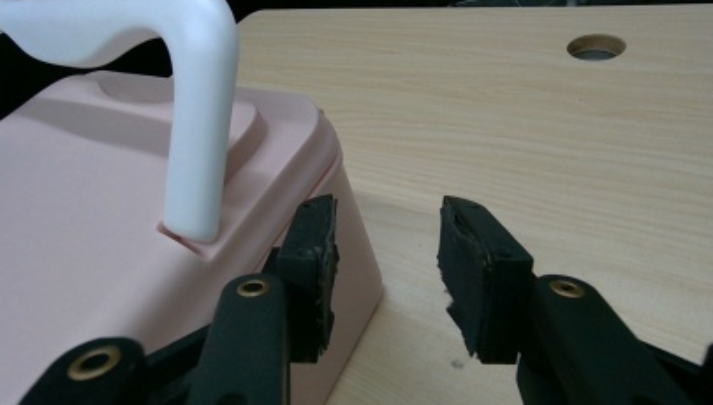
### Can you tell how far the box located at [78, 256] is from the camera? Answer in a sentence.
By my estimate, the box located at [78, 256] is 131 mm from the camera.

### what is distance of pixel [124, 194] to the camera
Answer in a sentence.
The scene depth at pixel [124, 194] is 146 mm.

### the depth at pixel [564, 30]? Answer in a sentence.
Looking through the camera, pixel [564, 30] is about 405 mm away.

